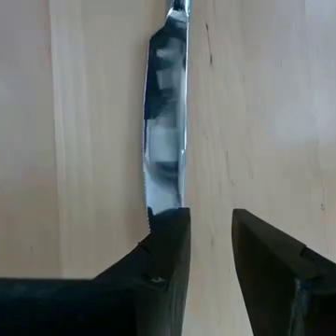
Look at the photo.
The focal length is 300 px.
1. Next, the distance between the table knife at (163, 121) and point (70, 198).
5.4 centimetres.
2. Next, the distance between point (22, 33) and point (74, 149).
5.4 centimetres.
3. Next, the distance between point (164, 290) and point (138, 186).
8.1 centimetres.
